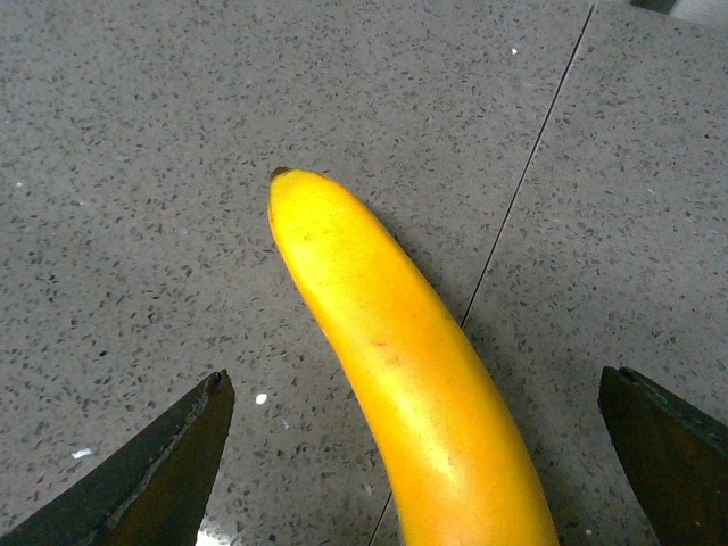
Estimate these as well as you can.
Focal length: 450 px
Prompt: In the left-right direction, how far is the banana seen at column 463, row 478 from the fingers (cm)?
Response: right: 1.5

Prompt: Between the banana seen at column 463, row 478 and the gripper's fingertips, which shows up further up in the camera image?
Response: the gripper's fingertips

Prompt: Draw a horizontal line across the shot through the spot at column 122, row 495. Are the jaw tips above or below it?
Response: above

